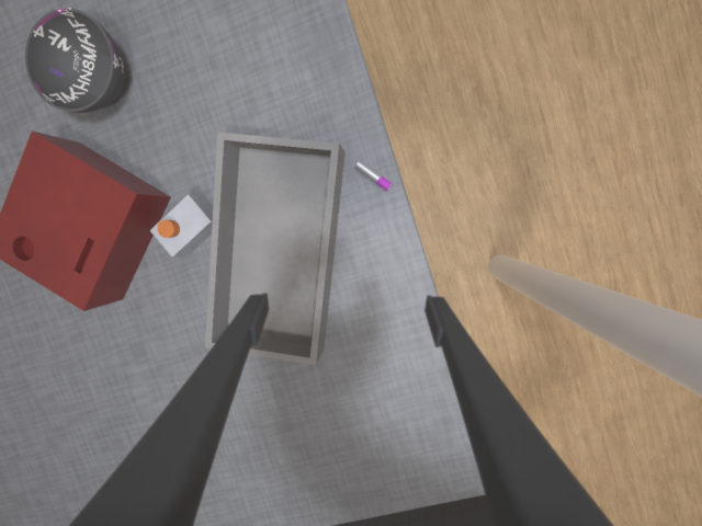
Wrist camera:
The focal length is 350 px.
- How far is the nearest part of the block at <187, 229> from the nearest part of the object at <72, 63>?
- 13.0 cm
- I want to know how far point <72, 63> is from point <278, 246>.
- 31.3 cm
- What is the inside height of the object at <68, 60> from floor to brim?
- 4.0 cm
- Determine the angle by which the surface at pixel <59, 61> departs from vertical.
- 39°
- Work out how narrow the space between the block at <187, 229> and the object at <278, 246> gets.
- 0.7 cm
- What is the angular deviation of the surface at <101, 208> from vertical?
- 90°
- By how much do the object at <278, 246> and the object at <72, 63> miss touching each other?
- 12.6 cm
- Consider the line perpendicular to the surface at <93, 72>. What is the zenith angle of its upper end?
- 0°
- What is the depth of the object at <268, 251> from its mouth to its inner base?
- 3.8 cm
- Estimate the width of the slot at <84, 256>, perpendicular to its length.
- 0.9 cm
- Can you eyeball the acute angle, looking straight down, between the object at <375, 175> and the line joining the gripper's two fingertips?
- 35°
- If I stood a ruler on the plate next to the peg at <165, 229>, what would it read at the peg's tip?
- 1.1 cm
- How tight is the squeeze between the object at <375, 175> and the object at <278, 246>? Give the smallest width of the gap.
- 1.3 cm
